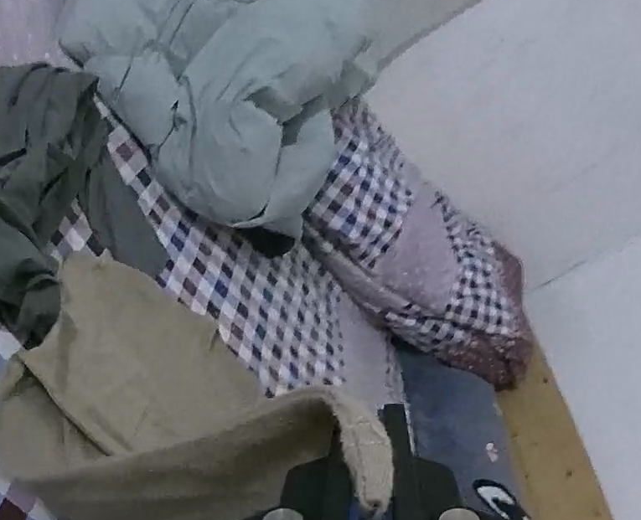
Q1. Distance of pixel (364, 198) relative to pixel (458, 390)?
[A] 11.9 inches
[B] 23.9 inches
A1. B

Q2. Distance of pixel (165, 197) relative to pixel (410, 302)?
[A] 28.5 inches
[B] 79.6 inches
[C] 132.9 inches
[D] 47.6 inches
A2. A

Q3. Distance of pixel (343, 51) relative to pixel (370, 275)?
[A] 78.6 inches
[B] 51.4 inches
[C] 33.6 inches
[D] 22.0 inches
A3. D

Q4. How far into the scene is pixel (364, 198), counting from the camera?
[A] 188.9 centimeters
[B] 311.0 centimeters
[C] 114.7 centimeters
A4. C

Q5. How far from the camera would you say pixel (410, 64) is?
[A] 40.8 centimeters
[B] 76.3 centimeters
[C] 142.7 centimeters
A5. C

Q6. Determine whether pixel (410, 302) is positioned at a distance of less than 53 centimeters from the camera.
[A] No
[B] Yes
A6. A

